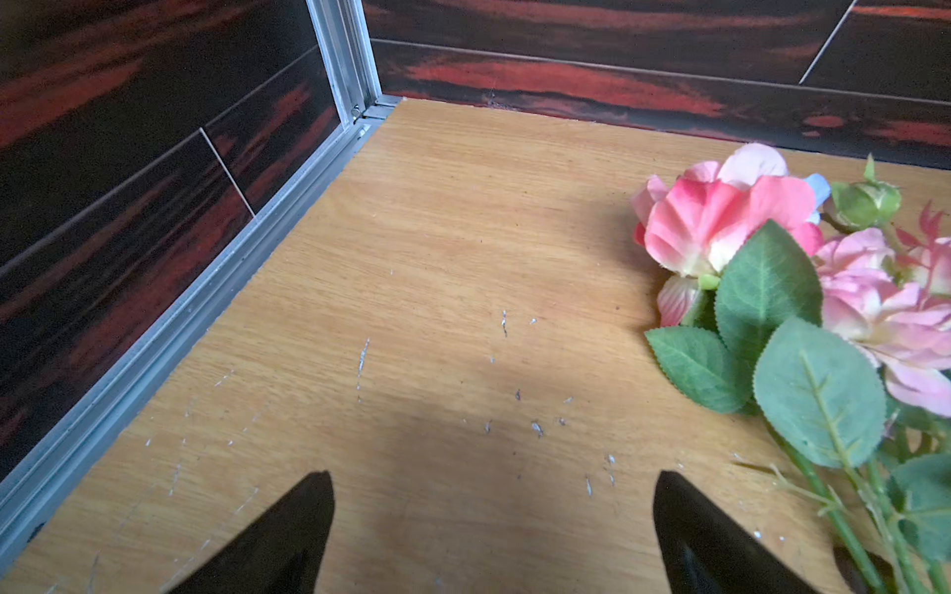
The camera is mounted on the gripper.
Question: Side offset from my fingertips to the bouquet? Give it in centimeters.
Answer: right 13.4

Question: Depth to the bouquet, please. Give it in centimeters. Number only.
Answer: 13.9

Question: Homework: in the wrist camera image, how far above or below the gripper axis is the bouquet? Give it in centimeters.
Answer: up 1.4

